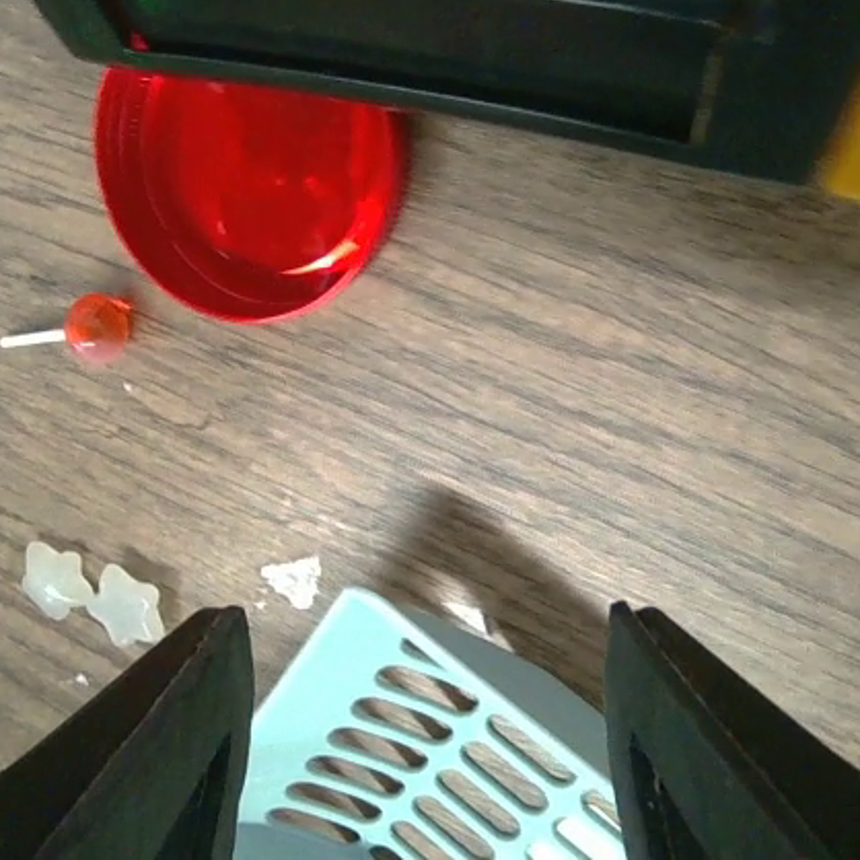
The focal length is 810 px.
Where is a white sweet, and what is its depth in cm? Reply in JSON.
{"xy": [58, 587], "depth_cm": 20.8}
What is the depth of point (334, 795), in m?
0.19
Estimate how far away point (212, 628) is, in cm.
8.8
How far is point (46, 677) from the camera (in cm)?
22.3
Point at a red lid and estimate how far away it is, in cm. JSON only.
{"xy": [249, 196], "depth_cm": 16.6}
